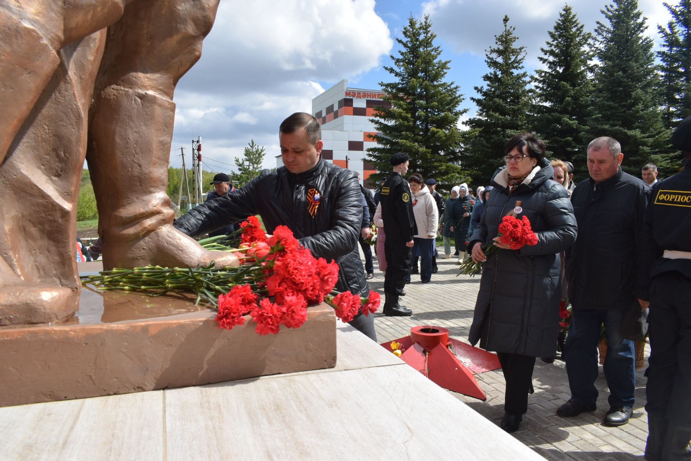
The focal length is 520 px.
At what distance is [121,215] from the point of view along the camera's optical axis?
2.42m

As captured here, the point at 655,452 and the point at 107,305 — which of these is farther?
the point at 655,452

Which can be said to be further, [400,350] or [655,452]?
[400,350]

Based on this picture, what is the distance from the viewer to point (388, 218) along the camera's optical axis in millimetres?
7152

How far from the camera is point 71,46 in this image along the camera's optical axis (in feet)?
6.91

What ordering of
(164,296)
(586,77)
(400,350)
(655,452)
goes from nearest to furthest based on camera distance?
(164,296), (655,452), (400,350), (586,77)

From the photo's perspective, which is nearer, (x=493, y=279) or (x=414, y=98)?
(x=493, y=279)

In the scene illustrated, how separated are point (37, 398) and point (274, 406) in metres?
0.78

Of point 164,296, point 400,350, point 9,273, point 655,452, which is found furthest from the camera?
point 400,350

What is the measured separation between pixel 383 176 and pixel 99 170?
3045 centimetres

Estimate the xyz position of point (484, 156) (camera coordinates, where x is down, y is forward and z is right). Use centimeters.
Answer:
(-429, 3006, 801)

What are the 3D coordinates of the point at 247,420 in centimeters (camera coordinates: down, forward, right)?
(61, 168, -31)

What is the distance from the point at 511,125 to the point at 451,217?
1951 cm

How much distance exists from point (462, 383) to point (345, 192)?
1840 mm

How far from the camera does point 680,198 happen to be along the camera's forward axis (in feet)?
10.1

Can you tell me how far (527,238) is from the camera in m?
3.23

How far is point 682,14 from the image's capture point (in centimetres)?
2795

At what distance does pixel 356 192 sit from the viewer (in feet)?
9.86

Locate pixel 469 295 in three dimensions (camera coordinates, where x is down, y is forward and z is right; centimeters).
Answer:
(105, 838, 198)

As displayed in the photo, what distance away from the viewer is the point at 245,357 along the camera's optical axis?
78.7 inches

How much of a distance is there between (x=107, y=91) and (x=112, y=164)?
333 millimetres

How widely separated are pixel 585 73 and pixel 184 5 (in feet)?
100

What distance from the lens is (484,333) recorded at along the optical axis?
3604mm
